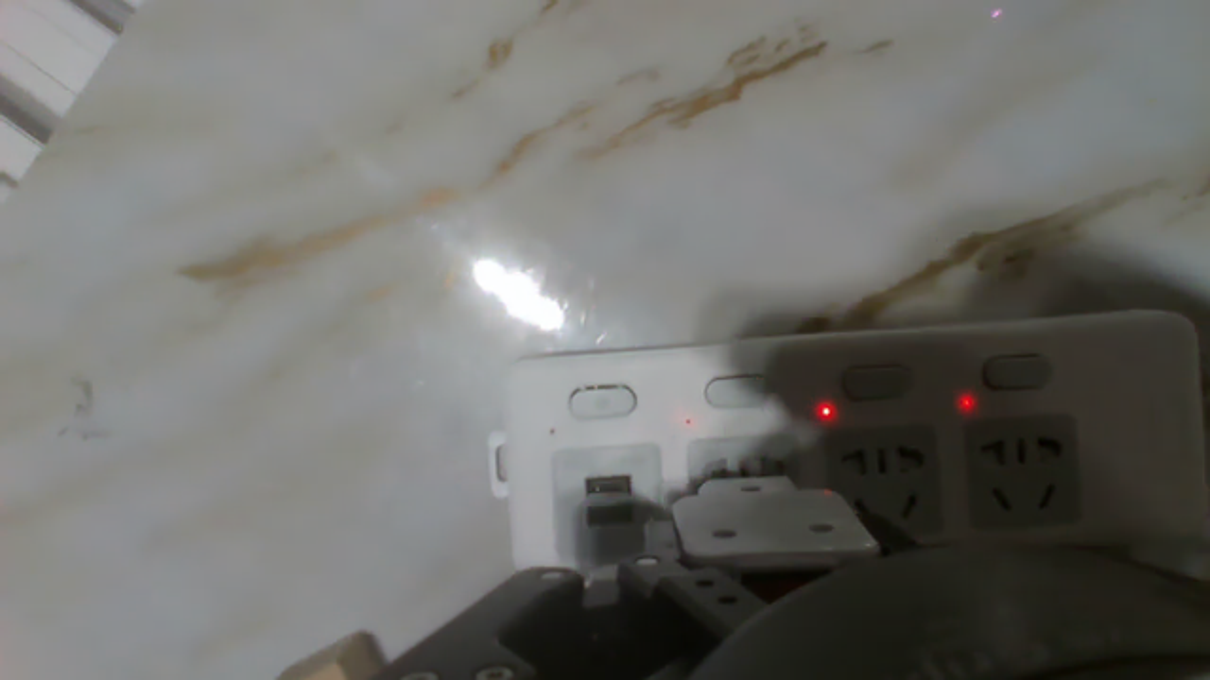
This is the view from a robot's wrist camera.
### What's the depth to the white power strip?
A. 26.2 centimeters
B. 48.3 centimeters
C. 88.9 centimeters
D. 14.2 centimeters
A

